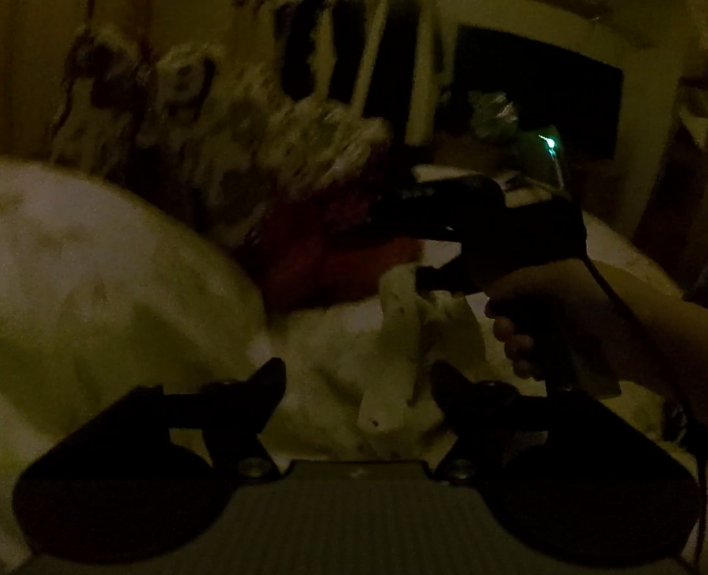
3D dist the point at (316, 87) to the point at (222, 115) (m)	1.83
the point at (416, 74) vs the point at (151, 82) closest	point at (151, 82)
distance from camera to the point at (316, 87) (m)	1.84
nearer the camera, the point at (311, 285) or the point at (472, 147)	point at (311, 285)
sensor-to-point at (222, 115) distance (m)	0.31
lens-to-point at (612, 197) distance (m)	1.86
